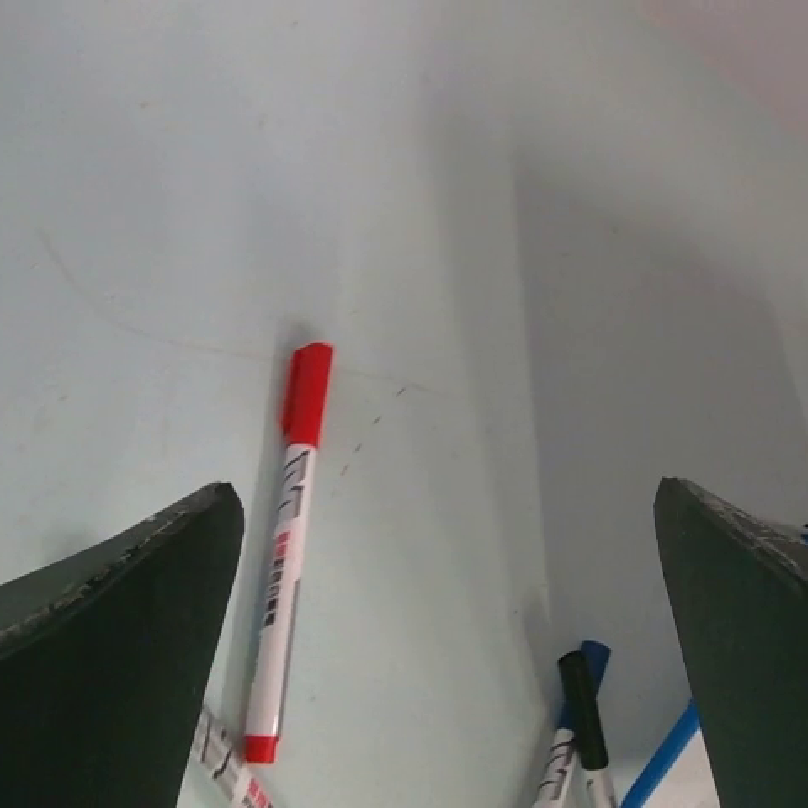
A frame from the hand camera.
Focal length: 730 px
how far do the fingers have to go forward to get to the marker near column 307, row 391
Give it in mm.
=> approximately 90 mm
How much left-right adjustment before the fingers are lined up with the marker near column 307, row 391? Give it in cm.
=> 5 cm left
